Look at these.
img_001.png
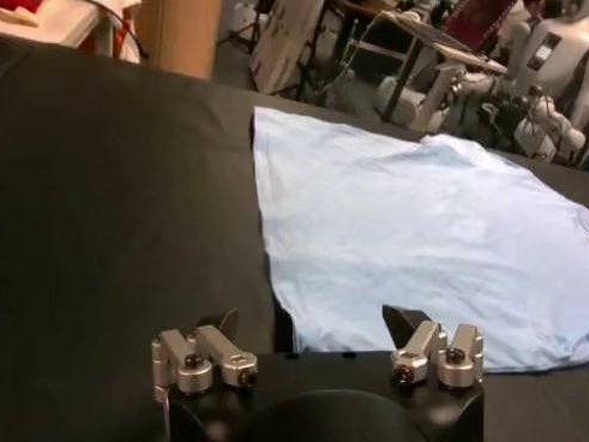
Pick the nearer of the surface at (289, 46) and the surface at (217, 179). the surface at (217, 179)
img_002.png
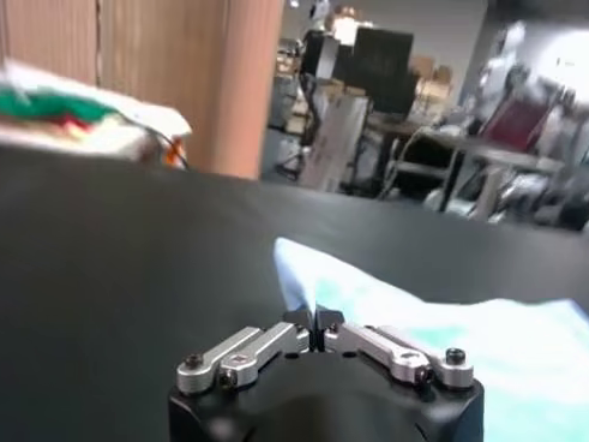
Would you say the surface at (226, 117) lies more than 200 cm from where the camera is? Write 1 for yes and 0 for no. 0
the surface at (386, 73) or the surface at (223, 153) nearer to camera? the surface at (223, 153)
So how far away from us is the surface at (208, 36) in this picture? 171.4 cm
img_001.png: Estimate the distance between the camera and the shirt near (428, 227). 47.4 cm
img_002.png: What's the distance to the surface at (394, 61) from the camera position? 210.7 cm
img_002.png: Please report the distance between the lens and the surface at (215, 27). 170.6 cm
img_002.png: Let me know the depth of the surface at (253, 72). 142.4 cm
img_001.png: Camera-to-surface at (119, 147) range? 42.3 cm
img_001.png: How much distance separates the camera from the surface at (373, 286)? 36.3 cm
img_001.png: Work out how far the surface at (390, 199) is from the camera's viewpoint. 49.5 cm
